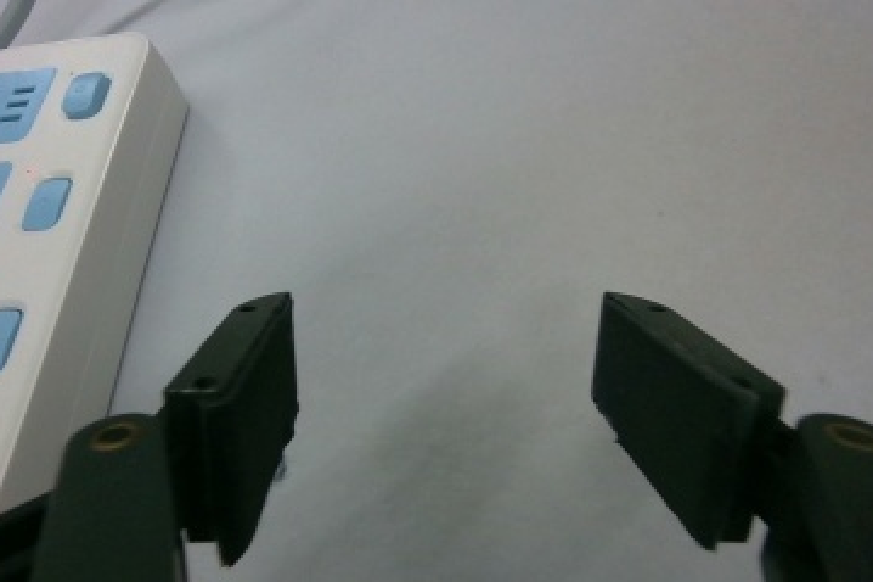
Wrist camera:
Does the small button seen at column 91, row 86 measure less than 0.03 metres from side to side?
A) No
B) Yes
B
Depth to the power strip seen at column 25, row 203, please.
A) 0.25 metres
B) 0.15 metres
B
